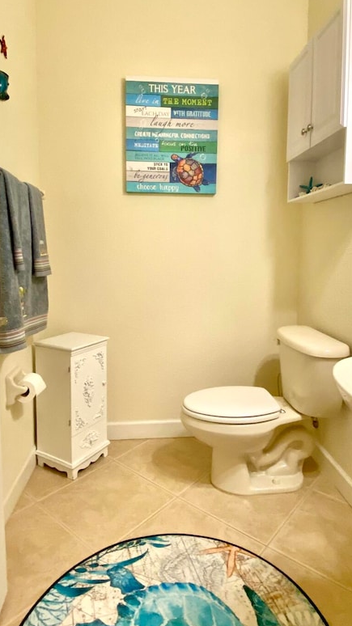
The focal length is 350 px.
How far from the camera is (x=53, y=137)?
1714 millimetres

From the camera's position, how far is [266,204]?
1.88 meters

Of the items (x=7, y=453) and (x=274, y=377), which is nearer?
(x=7, y=453)

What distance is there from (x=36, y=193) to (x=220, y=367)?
4.29 ft

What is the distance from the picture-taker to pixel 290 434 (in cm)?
172

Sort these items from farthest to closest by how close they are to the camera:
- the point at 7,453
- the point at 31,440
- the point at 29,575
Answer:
1. the point at 31,440
2. the point at 7,453
3. the point at 29,575

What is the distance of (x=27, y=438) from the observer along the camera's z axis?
1.71m

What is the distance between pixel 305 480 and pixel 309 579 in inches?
20.8

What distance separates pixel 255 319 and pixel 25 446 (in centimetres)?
132

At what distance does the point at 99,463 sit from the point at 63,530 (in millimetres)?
431

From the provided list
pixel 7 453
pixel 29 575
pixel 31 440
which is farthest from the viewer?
pixel 31 440

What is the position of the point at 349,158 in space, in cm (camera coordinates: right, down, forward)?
(63, -57, 123)

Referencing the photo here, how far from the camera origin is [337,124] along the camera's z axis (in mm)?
1237

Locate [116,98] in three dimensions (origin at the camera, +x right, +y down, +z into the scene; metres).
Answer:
(-0.31, -1.11, 1.70)

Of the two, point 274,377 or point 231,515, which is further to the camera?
point 274,377

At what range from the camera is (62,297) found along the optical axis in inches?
73.9

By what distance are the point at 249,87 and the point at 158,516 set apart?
2077 mm

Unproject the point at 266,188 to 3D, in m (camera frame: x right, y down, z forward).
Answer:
(0.50, -0.69, 1.86)

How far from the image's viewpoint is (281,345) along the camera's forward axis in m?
1.74

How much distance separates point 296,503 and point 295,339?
69cm

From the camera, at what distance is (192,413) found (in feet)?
4.97

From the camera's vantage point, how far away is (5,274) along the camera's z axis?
1.23 meters

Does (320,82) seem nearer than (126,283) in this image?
Yes
